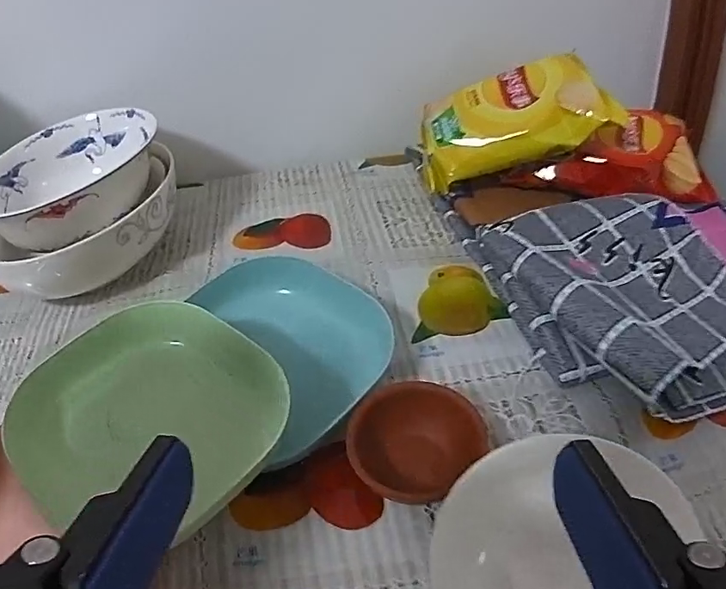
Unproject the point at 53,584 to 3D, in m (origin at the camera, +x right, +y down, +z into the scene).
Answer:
(-0.048, 0.044, 0.062)

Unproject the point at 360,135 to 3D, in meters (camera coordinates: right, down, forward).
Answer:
(-0.003, -0.168, 0.545)

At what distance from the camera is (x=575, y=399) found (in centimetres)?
30.1

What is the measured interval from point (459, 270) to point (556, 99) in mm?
173

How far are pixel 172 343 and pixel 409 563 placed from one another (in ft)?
0.59

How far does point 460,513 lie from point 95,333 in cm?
22.4

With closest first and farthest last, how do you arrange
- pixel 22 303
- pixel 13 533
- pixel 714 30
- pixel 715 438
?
pixel 13 533 → pixel 715 438 → pixel 22 303 → pixel 714 30

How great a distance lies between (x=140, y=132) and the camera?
43.1cm

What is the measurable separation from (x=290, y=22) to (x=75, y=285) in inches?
12.12

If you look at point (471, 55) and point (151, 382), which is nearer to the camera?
point (151, 382)

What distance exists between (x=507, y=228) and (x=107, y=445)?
0.29 m

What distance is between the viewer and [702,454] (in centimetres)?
26.5

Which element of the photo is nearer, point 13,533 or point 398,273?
point 13,533

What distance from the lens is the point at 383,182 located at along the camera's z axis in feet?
1.66

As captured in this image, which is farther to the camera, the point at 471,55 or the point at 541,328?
the point at 471,55

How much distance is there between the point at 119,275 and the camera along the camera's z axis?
0.39 m

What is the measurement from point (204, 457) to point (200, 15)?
397 mm

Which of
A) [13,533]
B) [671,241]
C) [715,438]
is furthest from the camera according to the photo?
[671,241]

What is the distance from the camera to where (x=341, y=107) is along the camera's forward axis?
0.52 meters

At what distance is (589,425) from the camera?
286 millimetres

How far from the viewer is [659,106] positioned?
57.8cm

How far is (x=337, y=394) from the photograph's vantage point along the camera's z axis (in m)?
0.31

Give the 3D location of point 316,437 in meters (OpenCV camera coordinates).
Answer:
(-0.024, 0.073, 0.264)
